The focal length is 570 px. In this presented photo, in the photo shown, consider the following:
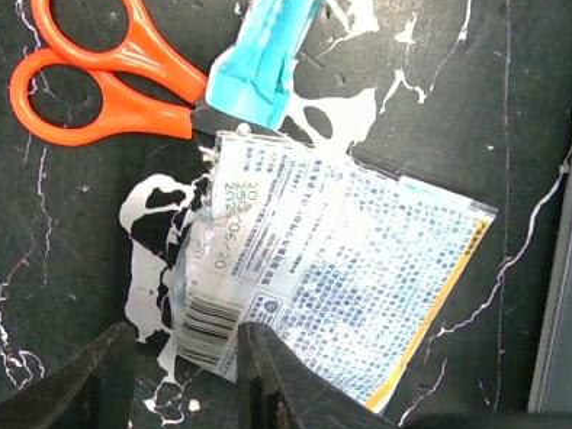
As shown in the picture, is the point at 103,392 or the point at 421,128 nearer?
the point at 103,392

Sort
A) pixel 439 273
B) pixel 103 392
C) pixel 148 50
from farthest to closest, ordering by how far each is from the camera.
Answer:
pixel 439 273, pixel 148 50, pixel 103 392

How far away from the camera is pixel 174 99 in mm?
146

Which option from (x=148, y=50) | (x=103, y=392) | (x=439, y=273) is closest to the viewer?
(x=103, y=392)

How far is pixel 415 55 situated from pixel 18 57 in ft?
0.323

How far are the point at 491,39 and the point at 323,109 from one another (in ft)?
0.139

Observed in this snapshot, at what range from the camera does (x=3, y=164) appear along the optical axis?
0.486 ft

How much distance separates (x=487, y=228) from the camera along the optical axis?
0.161 m

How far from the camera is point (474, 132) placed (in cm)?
15.3

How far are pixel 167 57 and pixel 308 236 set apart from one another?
5.6 centimetres

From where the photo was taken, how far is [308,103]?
149 mm

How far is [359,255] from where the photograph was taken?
0.499ft

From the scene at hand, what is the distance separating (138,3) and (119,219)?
55 millimetres

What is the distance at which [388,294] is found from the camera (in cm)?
15.7

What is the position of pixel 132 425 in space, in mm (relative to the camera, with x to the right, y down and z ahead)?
(-49, 68, 175)

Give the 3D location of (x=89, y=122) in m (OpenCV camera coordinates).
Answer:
(-0.051, -0.024, 0.146)

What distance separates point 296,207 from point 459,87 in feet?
0.162

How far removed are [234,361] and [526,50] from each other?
4.23 inches

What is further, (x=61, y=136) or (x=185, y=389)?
(x=185, y=389)

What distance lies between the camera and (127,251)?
157mm

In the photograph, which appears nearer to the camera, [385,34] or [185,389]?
[385,34]

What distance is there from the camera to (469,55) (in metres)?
0.147

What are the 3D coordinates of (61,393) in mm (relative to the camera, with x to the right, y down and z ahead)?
(-36, 29, 86)
